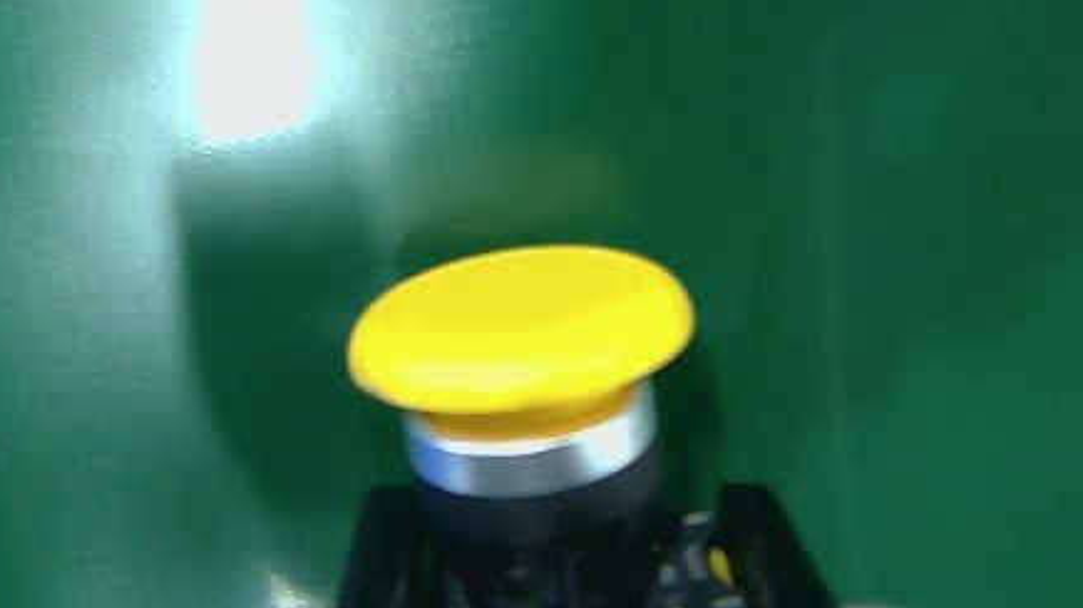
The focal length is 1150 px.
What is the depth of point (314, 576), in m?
0.164
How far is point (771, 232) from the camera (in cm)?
15.4
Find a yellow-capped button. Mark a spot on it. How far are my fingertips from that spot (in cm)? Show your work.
Where the fingertips would meet: pixel (585, 551), depth ≈ 16.0 cm
Yellow-capped button: pixel (535, 331), depth ≈ 13.5 cm
Ahead = object depth − fingertip depth = 13.5 − 16.0 = -2.5 cm
Right of the fingertips ≈ -0.8 cm
Down from the fingertips ≈ -3.5 cm
Total distance = √(ahead² + right² + down²) = √((-2.5)² + (-0.8)² + (-3.5)²) = 4.4 cm
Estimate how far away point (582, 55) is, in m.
0.148
